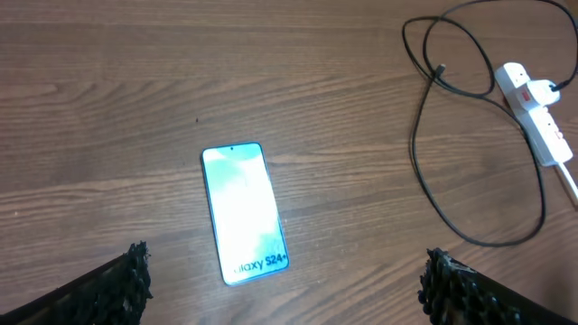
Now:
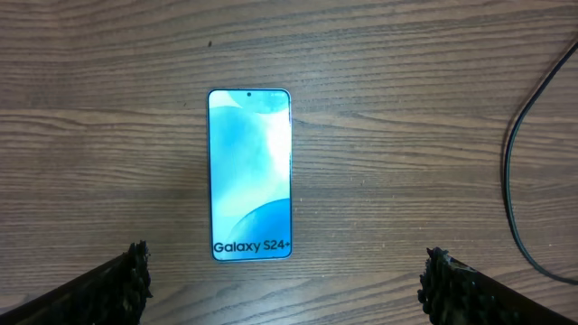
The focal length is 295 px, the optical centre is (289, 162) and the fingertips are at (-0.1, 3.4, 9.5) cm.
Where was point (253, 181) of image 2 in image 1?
[247, 211]
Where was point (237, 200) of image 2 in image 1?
[237, 229]
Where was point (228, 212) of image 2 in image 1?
[231, 240]
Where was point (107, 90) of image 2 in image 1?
[121, 162]
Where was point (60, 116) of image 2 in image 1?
[81, 187]
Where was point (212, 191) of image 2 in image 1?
[215, 227]
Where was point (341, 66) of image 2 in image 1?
[290, 123]
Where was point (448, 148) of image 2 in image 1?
[377, 165]
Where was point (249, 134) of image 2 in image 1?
[238, 177]
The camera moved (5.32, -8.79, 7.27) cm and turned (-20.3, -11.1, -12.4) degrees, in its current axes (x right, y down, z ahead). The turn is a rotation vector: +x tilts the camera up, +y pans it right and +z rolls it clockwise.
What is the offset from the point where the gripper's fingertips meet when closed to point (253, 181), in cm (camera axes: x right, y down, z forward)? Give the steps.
In image 1: (247, 211)
Lens distortion: small
Corrected for the turn = (247, 211) rotated by (20.3, 11.1, 12.4) degrees = (306, 102)
Shift in y = 102 - 181 = -79 px
Pixels from centre = 102 - 162 = -60 px
Depth = (focal length * move down - pixels from centre * move ahead) / shift = (295 * (-8.79) - (-60) * 7.27) / (-79) = (-2593.05 - (-436.2)) / (-79) = -2156.85 / (-79) = 27.3 cm
Right of the camera = (x - centre x) * depth / focal length = (253 - 289) * 27.3 / 295 = -3.3 cm
Down from the camera = (y - centre y) * depth / focal length = (181 - 162) * 27.3 / 295 = 1.8 cm
From the fingertips = (right, down, depth) - fingertips = (-3.3, 1.8, 27.3) - (-0.1, 3.4, 9.5) = (-3.2, -1.6, 17.8) cm
Is that point where the fingertips would close? no
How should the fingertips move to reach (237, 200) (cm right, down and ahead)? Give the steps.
In image 1: (237, 229)
Lens distortion: small
Corrected for the turn = (237, 229) rotated by (20.3, 11.1, 12.4) degrees = (294, 117)
Shift in y = 117 - 200 = -83 px
Pixels from centre = 117 - 162 = -45 px
Depth = (focal length * move down - pixels from centre * move ahead) / shift = (295 * (-8.79) - (-45) * 7.27) / (-83) = (-2593.05 - (-327.15)) / (-83) = -2265.9 / (-83) = 27.3 cm
Right of the camera = (x - centre x) * depth / focal length = (237 - 289) * 27.3 / 295 = -4.8 cm
Down from the camera = (y - centre y) * depth / focal length = (200 - 162) * 27.3 / 295 = 3.5 cm
From the fingertips = (right, down, depth) - fingertips = (-4.8, 3.5, 27.3) - (-0.1, 3.4, 9.5) = (-4.7, 0.1, 17.8) cm
Is that point where the fingertips would close? no
